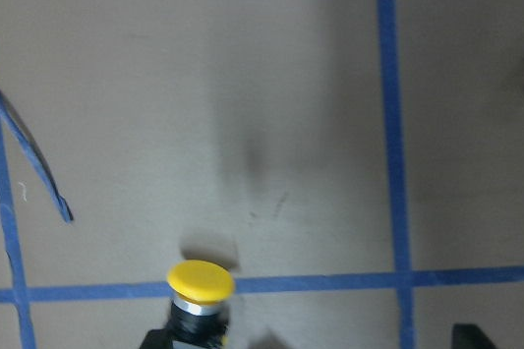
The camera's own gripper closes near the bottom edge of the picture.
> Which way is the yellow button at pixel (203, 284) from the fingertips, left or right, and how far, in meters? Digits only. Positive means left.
+0.052
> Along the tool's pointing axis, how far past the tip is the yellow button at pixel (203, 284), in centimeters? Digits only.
9.2
